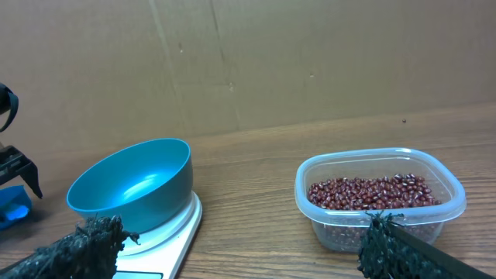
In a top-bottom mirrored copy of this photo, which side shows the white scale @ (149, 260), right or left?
left
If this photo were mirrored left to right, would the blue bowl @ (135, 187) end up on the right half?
yes
